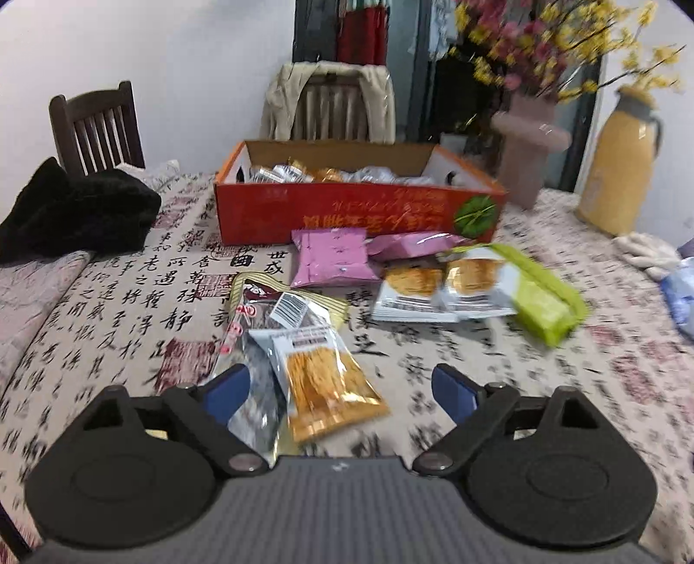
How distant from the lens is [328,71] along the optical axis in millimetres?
1035

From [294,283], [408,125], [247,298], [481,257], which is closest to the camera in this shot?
[247,298]

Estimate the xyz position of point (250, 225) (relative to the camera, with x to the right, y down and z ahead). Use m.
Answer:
(-0.090, -0.062, 0.309)

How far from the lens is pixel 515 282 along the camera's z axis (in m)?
0.262

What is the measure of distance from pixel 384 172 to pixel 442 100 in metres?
3.320

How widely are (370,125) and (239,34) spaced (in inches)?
37.41

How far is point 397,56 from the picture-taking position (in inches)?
64.77

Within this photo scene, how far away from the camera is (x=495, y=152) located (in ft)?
10.444

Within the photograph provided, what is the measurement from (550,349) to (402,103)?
200.8 cm

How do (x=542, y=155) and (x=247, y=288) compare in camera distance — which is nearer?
(x=247, y=288)

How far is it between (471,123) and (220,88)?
301.3 centimetres

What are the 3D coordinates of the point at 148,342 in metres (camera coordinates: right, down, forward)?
(-0.144, 0.041, 0.209)

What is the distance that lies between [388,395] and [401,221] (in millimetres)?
197

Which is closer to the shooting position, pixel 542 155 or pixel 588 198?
pixel 542 155

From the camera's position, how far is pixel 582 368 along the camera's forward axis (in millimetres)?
210

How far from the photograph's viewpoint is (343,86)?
1088 millimetres

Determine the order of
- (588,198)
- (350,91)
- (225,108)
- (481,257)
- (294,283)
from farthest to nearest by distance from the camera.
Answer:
1. (225,108)
2. (350,91)
3. (588,198)
4. (481,257)
5. (294,283)

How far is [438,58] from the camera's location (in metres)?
1.868

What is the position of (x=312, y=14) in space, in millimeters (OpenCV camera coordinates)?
(-160, -1480, 1292)

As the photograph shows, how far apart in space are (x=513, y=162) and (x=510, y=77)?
151 mm

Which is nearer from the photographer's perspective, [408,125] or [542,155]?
[542,155]

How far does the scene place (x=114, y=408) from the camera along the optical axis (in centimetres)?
7.2

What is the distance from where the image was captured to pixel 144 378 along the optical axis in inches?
7.24
